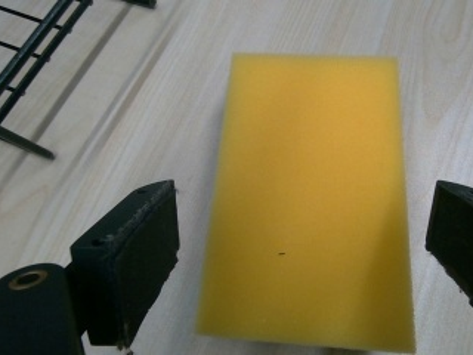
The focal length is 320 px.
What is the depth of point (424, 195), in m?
0.15
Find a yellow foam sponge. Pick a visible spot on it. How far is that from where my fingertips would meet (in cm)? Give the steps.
Where the fingertips would meet: pixel (302, 198), depth ≈ 11.4 cm
Yellow foam sponge: pixel (306, 268), depth ≈ 10.5 cm
Forward = object depth - fingertip depth = 10.5 - 11.4 = -0.9 cm
Right of the fingertips ≈ 0.1 cm
Down from the fingertips ≈ 2.2 cm
Straight-line distance = √(forward² + right² + down²) = √((-0.9)² + 0.1² + 2.2²) = 2.4 cm
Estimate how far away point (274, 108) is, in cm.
12.5
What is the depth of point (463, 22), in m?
0.18
